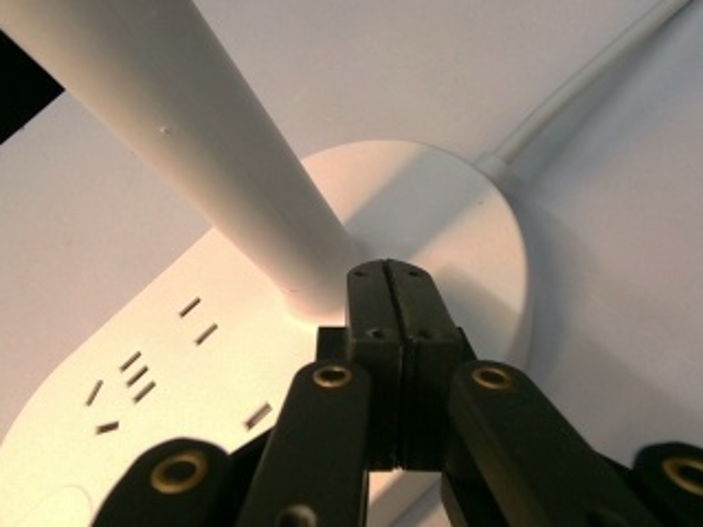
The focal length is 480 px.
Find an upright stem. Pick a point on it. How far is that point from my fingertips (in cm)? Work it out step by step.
Where the fingertips would meet: pixel (372, 300), depth ≈ 11.2 cm
Upright stem: pixel (157, 121), depth ≈ 7.0 cm
Forward = object depth - fingertip depth = 7.0 - 11.2 = -4.2 cm
Right of the fingertips ≈ -3.5 cm
Down from the fingertips ≈ -2.9 cm
Straight-line distance = √(forward² + right² + down²) = √((-4.2)² + (-3.5)² + (-2.9)²) = 6.2 cm
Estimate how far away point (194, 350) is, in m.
0.138
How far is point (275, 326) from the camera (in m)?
0.131
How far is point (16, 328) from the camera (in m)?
0.222
